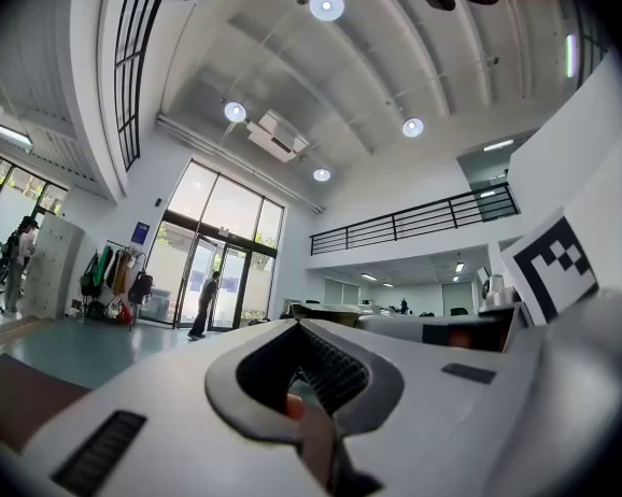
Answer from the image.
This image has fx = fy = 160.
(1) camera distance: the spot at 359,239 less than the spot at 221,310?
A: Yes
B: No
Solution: B
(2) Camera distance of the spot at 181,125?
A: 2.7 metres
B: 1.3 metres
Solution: A
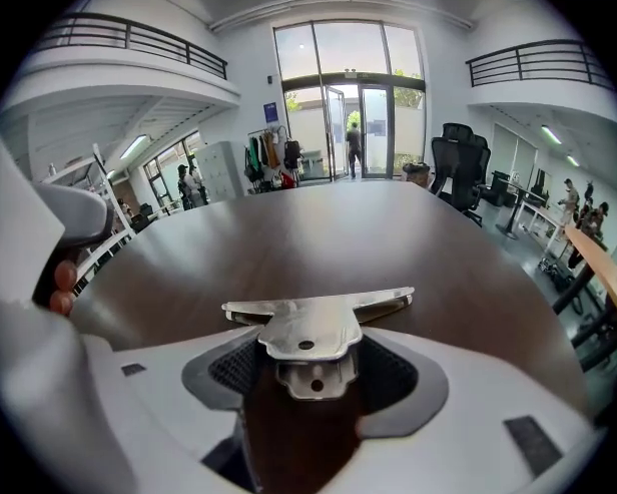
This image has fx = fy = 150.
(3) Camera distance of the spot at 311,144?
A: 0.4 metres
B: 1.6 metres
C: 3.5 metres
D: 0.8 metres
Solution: C
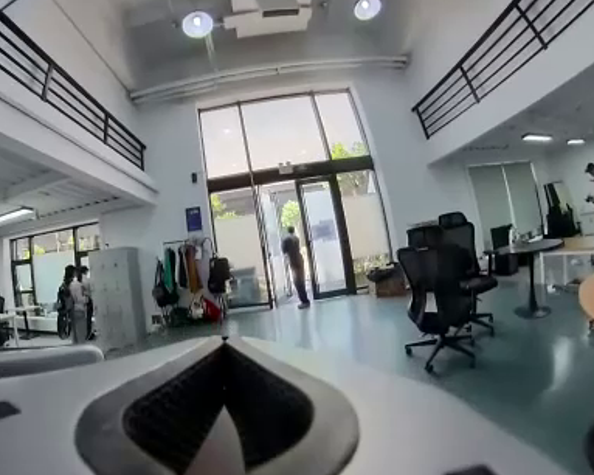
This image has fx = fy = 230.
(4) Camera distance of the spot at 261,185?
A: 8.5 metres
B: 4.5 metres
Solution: B
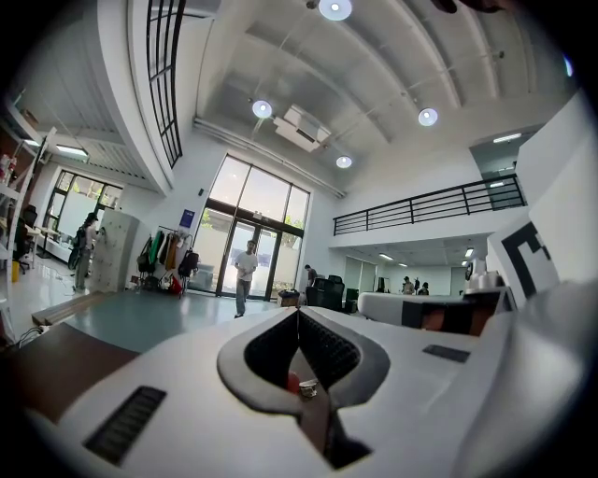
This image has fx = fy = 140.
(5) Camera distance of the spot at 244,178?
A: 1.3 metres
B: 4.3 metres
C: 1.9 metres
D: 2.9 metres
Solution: B
